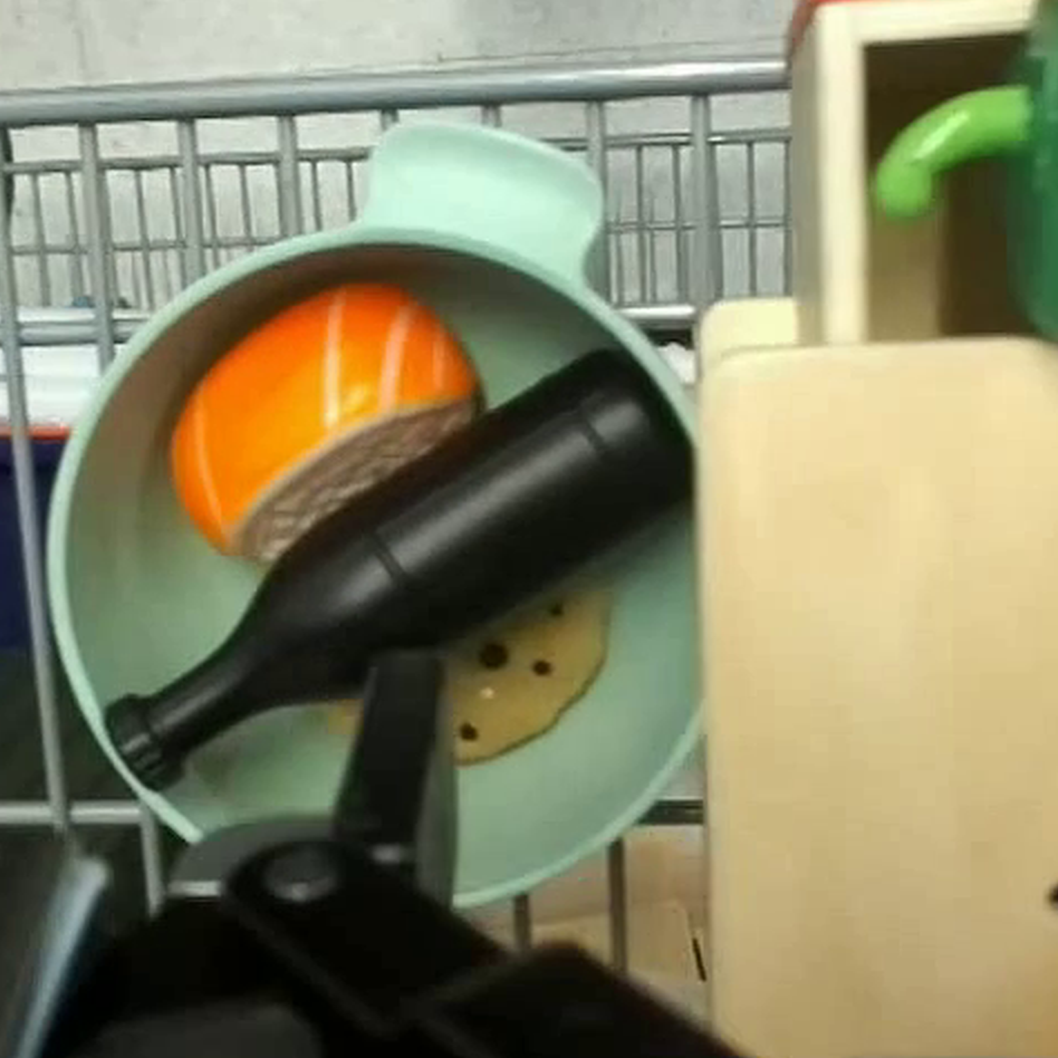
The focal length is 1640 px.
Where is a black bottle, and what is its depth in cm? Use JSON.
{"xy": [570, 463], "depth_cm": 27.4}
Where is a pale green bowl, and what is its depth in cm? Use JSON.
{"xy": [481, 228], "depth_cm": 25.9}
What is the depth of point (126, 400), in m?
0.28
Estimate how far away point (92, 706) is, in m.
0.28
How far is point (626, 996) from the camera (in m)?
0.09
